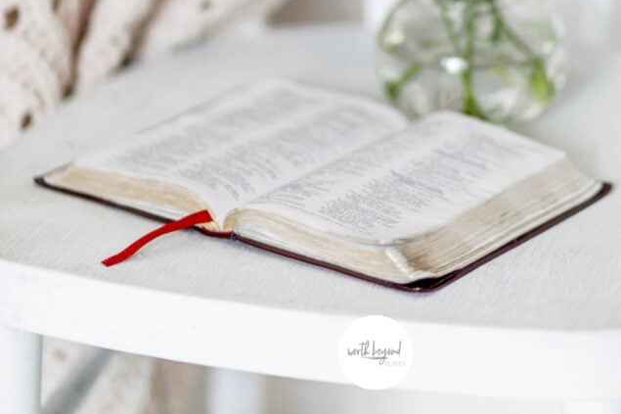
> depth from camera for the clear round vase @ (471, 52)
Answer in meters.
0.889 meters
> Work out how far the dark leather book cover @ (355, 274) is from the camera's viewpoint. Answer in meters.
0.738 meters
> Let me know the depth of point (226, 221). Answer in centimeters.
77.3 centimeters
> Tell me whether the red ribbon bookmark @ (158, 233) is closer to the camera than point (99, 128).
yes
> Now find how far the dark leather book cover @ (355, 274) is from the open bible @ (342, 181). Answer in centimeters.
6.3 centimeters
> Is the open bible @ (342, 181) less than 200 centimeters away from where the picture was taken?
yes
